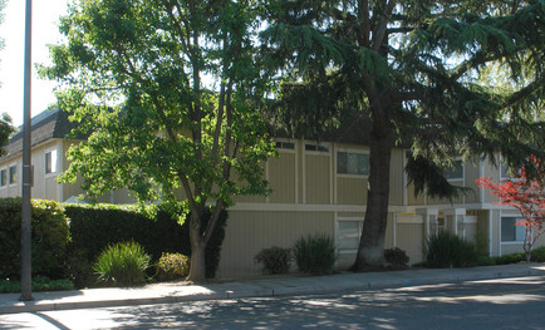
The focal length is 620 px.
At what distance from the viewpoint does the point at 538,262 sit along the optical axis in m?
24.4

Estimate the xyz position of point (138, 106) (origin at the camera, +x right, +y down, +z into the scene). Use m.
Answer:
(-3.08, -1.36, 14.41)

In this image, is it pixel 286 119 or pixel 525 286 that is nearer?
pixel 525 286

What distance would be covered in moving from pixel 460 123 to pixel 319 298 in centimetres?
683

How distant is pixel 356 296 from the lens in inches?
560

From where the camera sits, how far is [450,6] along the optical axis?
787 inches

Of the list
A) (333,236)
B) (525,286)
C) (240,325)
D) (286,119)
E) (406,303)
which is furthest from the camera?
(333,236)

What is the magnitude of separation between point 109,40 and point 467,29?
8577 millimetres

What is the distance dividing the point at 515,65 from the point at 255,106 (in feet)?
24.6

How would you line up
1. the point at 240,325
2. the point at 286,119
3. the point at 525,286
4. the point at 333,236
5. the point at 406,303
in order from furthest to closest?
the point at 333,236 → the point at 286,119 → the point at 525,286 → the point at 406,303 → the point at 240,325

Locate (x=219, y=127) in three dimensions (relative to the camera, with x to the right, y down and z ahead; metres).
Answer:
(-1.40, -0.99, 16.32)

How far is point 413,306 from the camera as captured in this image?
11849mm

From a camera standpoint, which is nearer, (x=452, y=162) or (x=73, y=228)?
(x=73, y=228)

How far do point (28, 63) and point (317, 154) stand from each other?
12365mm

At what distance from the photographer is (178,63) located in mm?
15712

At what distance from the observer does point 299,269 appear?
66.6 ft

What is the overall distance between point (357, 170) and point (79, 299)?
14.0 m

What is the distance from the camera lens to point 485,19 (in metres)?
16.5

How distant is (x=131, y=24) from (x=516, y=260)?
18200 mm

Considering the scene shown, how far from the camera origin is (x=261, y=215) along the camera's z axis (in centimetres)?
2203

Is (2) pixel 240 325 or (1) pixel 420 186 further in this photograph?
(1) pixel 420 186

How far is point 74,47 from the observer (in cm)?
1482

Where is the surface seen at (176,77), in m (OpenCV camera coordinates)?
(-2.26, -2.07, 14.71)
